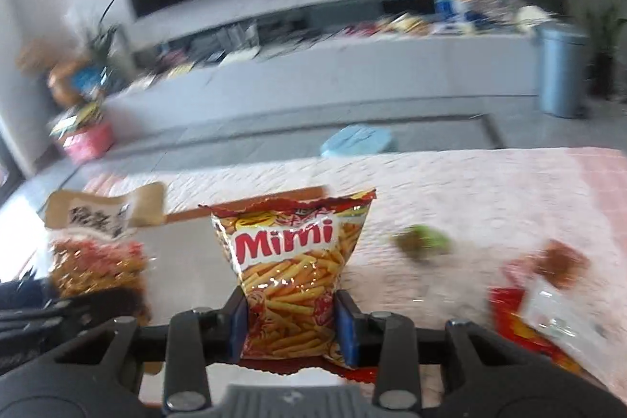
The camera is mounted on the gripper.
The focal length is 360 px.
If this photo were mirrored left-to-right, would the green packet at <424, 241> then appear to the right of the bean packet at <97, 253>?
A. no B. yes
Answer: A. no
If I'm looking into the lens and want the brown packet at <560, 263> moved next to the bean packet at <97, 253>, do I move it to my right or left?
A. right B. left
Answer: A. right
